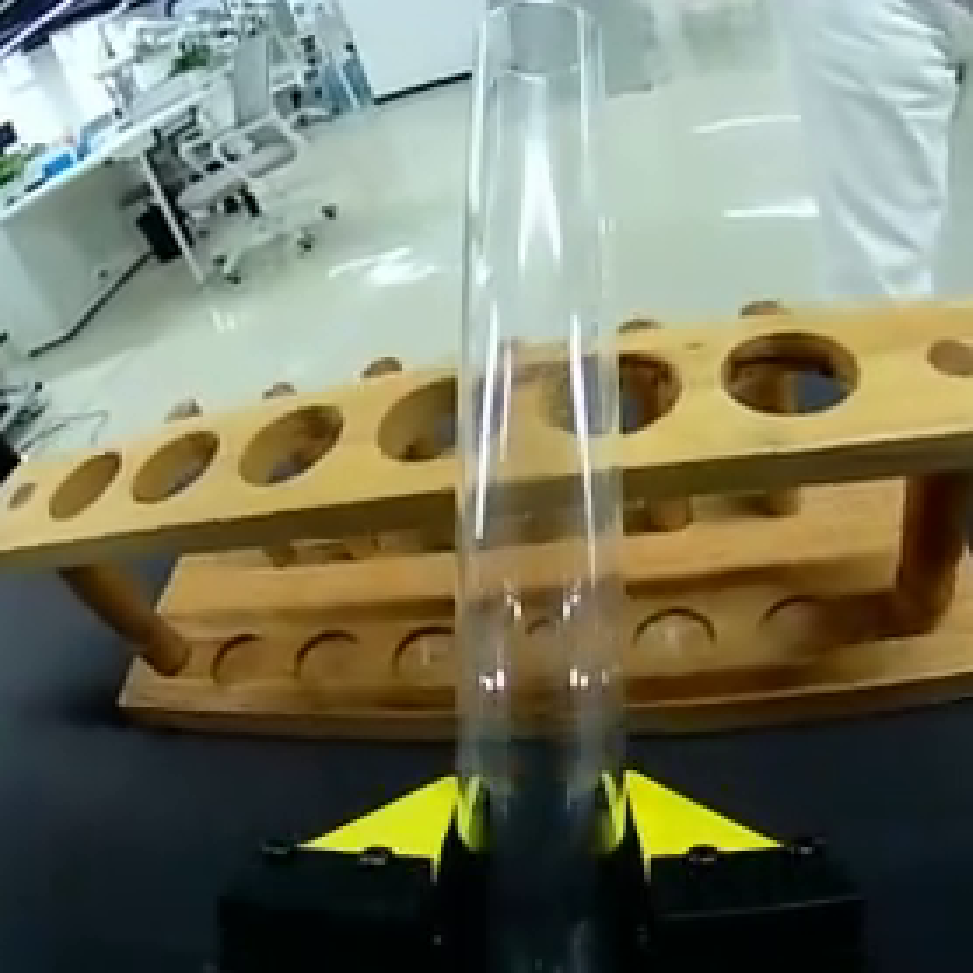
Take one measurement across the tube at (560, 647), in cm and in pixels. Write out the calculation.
Actual size ≈ 2.0 cm
Edge pixels: (460, 647), (621, 647)
Apparent size = 621 − 460 = 161 px
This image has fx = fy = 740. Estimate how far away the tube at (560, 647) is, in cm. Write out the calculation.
Depth = focal length × actual size ÷ apparent size = 740 × 2.0 ÷ 161 = 9.2 cm
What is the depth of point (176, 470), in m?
0.143
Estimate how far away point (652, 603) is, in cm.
17.5
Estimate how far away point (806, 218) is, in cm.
194.7
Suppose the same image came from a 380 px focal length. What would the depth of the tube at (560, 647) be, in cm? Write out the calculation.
Depth = focal length × actual size ÷ apparent size = 380 × 2.0 ÷ 161 = 4.7 cm
